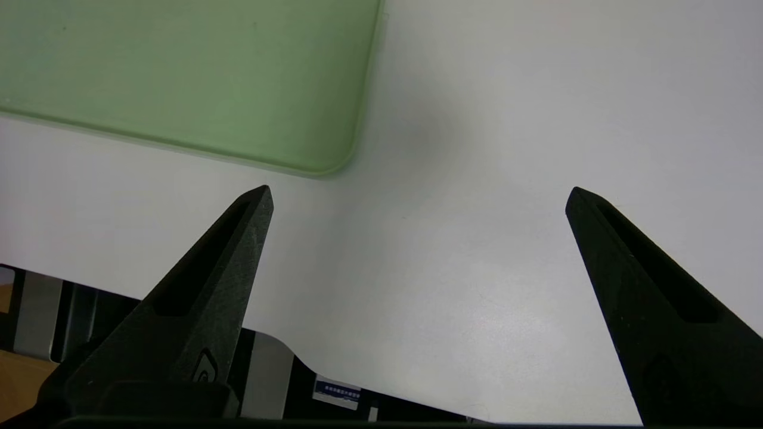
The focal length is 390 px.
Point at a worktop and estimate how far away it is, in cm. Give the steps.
Location: (452, 286)
Endpoints: (381, 38), (381, 391)
Apparent size = 391 - 38 = 353 px
True size ≈ 29.3 cm
Distance from the camera = focal length * true size / apparent size = 390 * 29.3 / 353 = 32.4 cm
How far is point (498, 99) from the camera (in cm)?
30.4
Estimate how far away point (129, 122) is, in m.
0.345
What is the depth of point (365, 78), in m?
0.315
